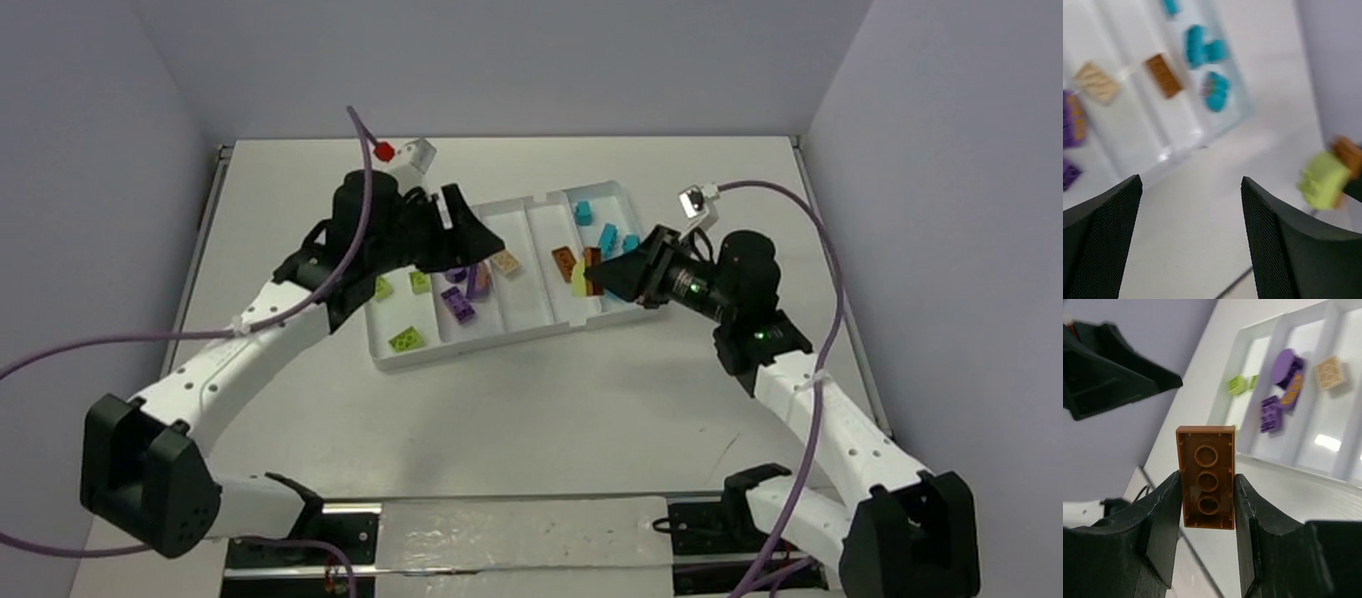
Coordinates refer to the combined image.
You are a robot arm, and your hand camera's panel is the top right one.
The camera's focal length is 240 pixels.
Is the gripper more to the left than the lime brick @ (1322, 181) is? Yes
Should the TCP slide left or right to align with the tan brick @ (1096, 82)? I'm going with left.
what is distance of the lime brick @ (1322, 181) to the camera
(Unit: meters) 0.221 metres.
